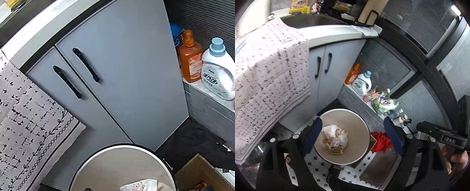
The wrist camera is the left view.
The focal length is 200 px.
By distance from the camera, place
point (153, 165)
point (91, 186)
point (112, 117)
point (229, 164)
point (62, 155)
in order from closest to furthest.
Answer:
point (153, 165), point (91, 186), point (62, 155), point (112, 117), point (229, 164)

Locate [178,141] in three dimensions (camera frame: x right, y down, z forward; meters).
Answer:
(0.323, 0.238, 1.010)

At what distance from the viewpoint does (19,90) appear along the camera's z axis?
40.7 cm

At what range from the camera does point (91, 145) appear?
26.14 inches

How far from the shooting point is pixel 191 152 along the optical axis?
94.7 centimetres

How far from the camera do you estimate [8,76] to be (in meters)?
0.377

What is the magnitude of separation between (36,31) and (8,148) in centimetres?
27.8

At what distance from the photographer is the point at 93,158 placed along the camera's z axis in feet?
1.380

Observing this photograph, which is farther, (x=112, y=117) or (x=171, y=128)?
(x=171, y=128)

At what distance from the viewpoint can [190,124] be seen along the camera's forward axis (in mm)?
1036

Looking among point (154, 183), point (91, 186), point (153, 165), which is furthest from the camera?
point (154, 183)

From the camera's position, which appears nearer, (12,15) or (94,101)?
(94,101)

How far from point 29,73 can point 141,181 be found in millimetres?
406

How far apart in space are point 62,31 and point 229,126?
76.0 cm

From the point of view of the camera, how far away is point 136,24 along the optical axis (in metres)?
0.536

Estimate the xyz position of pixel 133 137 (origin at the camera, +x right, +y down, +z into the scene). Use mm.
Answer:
(64, 168, 800)

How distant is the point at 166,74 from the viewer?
2.412ft

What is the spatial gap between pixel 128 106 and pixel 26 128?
1.156ft

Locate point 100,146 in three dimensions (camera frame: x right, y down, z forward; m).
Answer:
(-0.064, 0.181, 0.698)

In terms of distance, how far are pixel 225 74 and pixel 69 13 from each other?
53.9cm

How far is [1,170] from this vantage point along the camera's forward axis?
1.449 feet

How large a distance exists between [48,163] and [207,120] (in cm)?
75.5

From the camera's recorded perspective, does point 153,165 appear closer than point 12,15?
Yes
